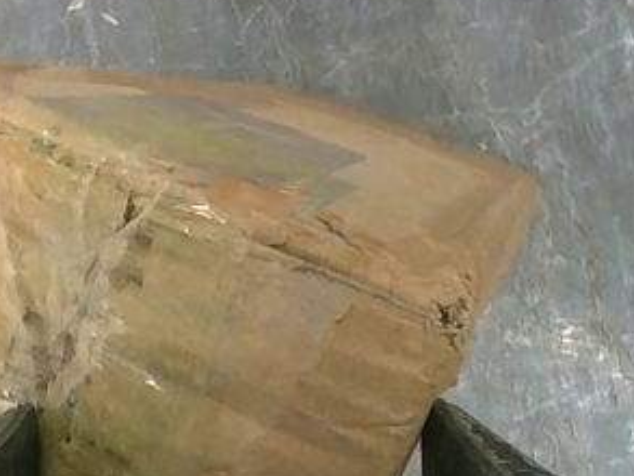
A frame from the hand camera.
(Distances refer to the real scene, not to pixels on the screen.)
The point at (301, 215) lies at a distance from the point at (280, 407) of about 2.8 cm.
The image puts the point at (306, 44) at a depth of 33.2 cm.
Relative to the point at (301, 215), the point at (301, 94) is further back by 19.8 cm.
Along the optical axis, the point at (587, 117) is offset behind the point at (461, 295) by 18.8 cm.
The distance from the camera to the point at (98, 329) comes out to 12.5 cm.
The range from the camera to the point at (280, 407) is 12.0 cm.
